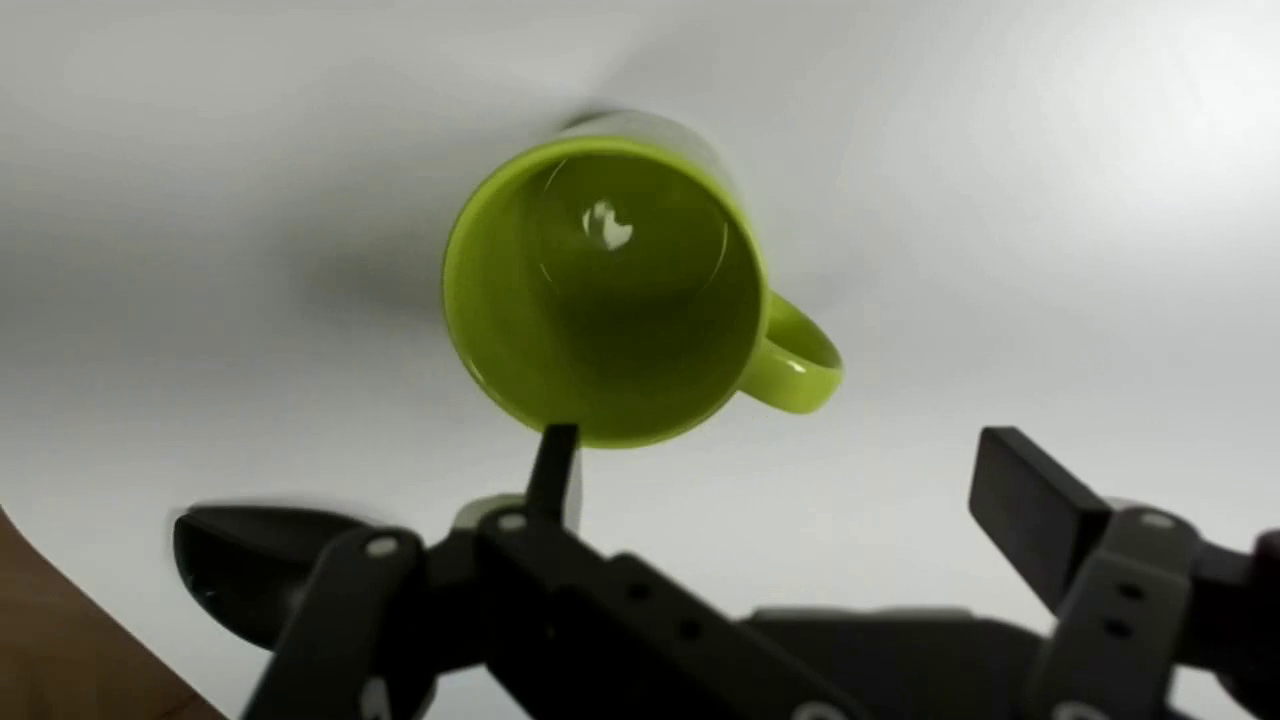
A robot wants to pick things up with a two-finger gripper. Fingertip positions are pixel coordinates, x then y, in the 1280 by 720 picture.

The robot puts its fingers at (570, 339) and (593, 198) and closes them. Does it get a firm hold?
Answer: No

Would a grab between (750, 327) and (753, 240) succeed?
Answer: No

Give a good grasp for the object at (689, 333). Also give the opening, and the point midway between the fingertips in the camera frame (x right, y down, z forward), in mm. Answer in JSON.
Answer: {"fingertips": [[566, 410], [599, 107]], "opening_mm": 90, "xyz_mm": [-18, -26, 209]}

